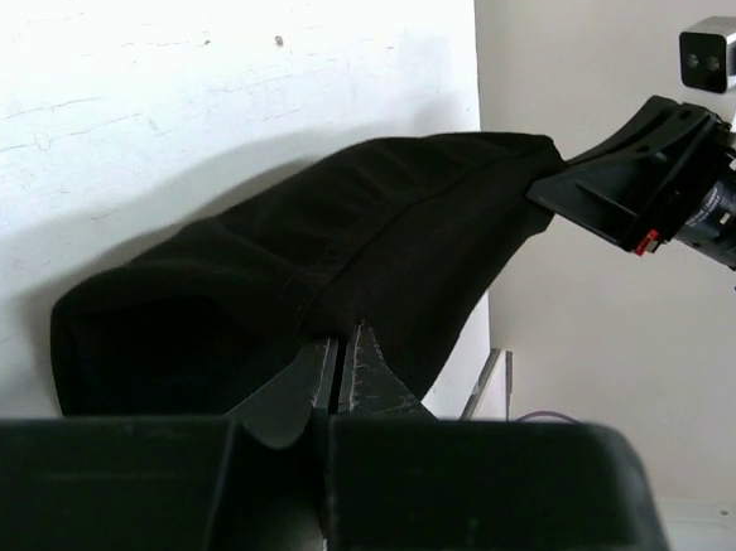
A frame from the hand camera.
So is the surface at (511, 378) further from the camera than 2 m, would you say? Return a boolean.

false

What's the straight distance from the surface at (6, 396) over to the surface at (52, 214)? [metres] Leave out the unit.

0.064

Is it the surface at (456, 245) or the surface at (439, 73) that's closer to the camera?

surface at (456, 245)

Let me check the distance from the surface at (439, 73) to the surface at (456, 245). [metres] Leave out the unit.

0.301

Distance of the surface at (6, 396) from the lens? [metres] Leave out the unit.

0.165

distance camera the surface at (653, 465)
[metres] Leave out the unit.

0.830

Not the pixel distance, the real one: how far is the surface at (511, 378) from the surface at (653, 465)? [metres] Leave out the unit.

0.270

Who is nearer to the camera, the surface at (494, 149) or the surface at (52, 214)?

surface at (52, 214)

